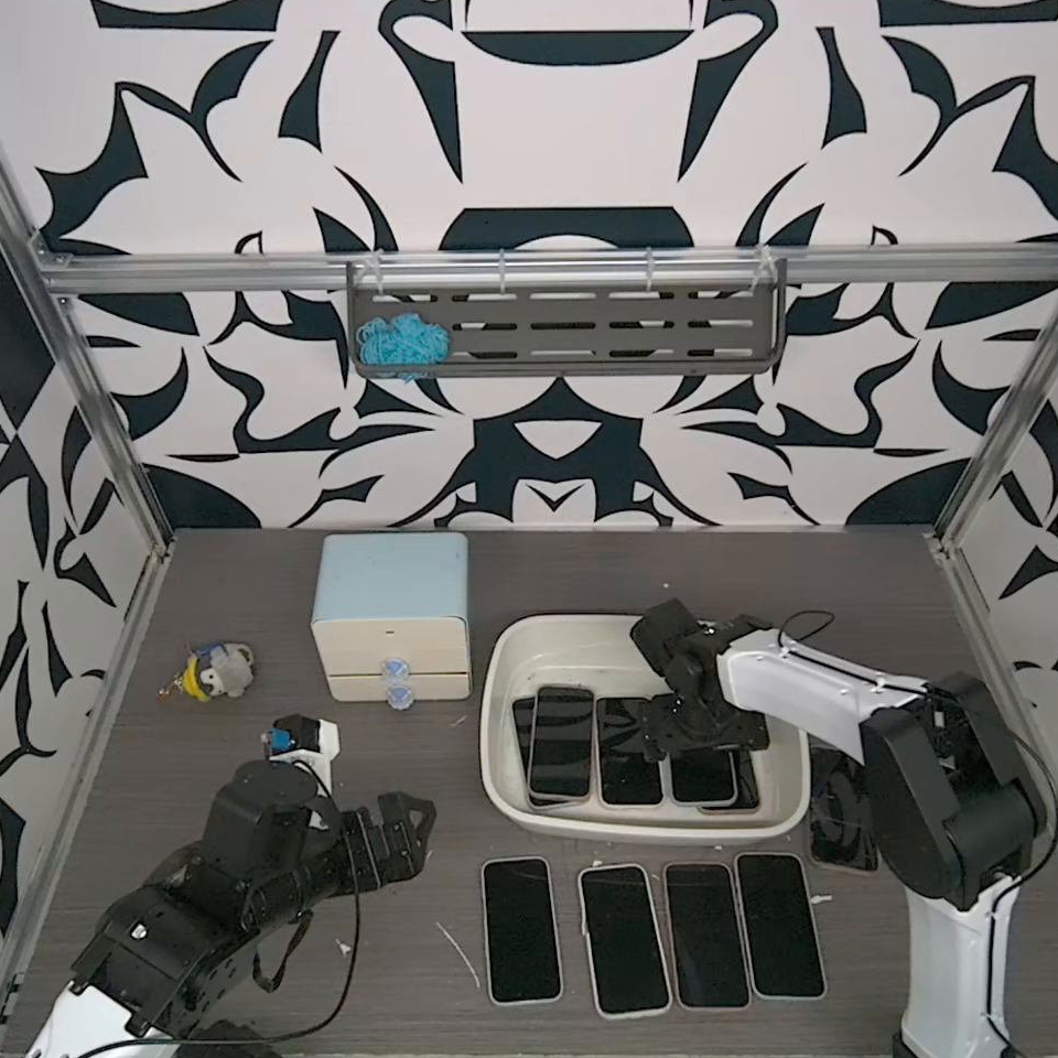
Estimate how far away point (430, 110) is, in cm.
82.9
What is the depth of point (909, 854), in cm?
55.3
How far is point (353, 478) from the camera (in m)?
1.190
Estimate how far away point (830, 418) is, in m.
1.128
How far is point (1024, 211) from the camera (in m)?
0.907
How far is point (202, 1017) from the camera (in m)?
0.509
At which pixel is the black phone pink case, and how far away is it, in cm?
(518, 892), 88.5 cm
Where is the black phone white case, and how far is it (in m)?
(701, 898), 0.904 m
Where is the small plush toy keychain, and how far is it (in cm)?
(222, 671), 101.7 cm
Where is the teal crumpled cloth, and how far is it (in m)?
(406, 343), 0.922 m
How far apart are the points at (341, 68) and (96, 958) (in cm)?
79.1
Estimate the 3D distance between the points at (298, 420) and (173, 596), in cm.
31.2
